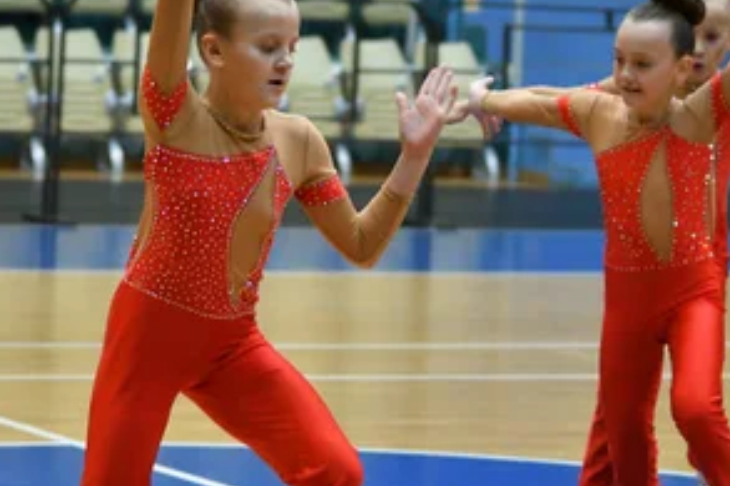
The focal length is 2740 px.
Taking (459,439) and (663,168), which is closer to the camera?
(663,168)

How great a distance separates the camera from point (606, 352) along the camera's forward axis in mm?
6642

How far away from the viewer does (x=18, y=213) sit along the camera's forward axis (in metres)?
16.8

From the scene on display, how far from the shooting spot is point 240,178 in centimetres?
524

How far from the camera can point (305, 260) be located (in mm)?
15441

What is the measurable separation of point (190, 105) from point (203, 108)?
7cm

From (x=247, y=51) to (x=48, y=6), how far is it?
1173cm

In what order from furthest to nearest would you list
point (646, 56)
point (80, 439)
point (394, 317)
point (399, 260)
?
point (399, 260), point (394, 317), point (80, 439), point (646, 56)

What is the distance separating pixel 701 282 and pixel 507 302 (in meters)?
7.19

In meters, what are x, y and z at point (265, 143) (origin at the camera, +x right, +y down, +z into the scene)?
(-0.19, -0.19, 5.33)

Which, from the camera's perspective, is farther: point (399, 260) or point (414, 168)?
point (399, 260)

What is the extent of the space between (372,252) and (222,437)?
408cm

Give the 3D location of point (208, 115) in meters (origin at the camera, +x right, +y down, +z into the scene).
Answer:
(-0.30, -0.24, 5.25)

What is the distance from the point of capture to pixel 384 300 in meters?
13.6

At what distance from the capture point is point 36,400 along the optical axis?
9.98 m

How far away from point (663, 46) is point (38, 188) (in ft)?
39.2

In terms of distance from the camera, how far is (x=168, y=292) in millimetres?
5203

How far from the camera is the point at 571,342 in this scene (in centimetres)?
1233

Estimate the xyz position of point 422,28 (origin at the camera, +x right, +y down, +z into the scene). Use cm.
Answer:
(40, -148, 1895)

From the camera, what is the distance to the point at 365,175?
18.7m

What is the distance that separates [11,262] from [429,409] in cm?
477

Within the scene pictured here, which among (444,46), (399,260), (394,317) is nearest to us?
(394,317)

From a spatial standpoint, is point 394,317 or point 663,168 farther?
point 394,317
